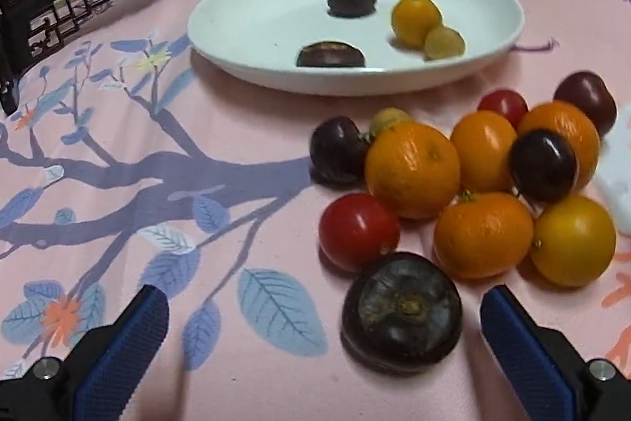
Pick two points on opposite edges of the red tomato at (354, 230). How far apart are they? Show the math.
Physical size ≈ 3.0 cm
Opposite edges: (319, 251), (388, 210)
Size in pixels = √((388 - 319)² + (251 - 210)²) = 80 px
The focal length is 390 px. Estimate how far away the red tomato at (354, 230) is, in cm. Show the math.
Depth = focal length · physical size / size in pixels = 390 · 3.0 / 80 = 14.6 cm
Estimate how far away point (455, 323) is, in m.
0.116
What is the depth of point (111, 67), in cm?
30.1
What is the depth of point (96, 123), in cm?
24.8
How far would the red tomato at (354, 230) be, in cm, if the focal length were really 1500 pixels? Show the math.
Depth = focal length · physical size / size in pixels = 1500 · 3.0 / 80 = 56.2 cm
